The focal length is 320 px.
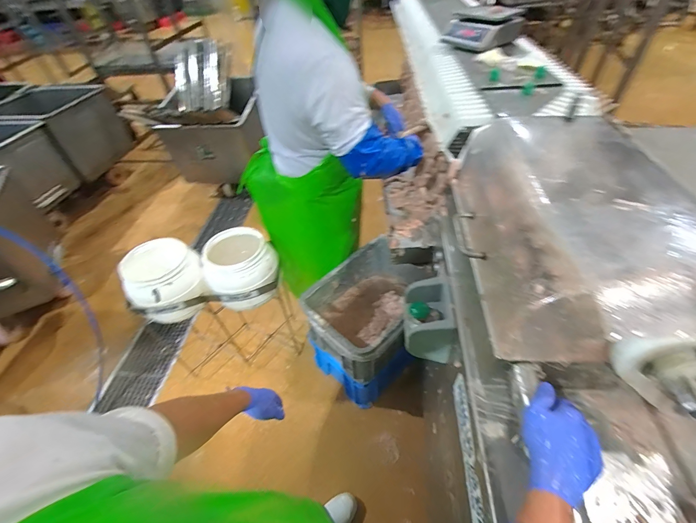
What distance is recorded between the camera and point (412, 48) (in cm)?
181.2

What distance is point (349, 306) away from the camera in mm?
1439

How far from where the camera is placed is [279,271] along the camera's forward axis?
128.1 centimetres

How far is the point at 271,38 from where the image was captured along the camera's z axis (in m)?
0.93

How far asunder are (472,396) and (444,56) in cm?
161.1

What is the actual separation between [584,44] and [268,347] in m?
2.65

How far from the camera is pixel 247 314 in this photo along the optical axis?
1818 millimetres

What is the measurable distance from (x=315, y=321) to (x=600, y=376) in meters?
0.86

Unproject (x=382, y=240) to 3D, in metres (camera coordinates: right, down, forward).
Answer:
(0.158, -0.098, 1.480)

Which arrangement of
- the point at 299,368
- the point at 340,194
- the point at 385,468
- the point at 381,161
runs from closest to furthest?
the point at 381,161
the point at 340,194
the point at 385,468
the point at 299,368

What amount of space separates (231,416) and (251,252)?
71.9 centimetres

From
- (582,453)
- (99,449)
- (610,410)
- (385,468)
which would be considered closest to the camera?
(99,449)

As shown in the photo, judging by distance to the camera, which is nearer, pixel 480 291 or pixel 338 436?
pixel 480 291

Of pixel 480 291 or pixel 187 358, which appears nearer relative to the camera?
pixel 480 291

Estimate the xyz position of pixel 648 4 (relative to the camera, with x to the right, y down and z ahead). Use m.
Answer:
(1.642, -1.399, 1.753)

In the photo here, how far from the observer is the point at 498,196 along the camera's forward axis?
0.66m

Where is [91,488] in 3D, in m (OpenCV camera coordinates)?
(-0.159, 0.140, 0.199)

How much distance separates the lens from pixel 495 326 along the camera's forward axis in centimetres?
53.5

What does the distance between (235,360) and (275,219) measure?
2.830 ft

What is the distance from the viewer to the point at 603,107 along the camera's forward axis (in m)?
1.12

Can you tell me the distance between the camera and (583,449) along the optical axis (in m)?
0.39

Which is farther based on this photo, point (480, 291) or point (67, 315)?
point (67, 315)

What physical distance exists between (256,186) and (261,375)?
0.96 meters
